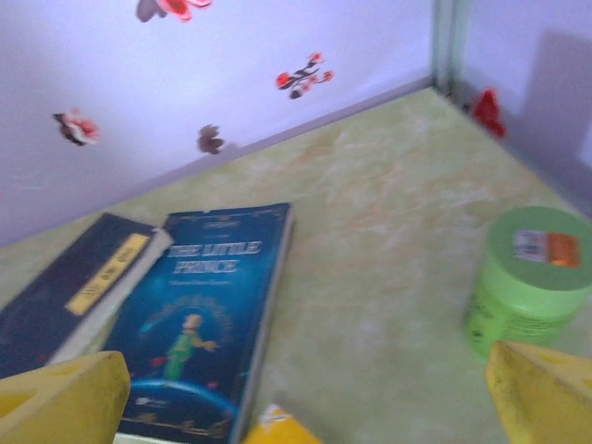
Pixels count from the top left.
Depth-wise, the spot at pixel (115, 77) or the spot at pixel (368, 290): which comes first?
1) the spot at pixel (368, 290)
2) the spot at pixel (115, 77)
1) the spot at pixel (368, 290)

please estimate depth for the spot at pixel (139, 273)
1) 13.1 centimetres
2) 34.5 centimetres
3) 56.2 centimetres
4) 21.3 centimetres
2) 34.5 centimetres

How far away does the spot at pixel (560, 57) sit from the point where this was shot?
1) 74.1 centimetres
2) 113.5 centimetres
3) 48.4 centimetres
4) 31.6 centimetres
4) 31.6 centimetres

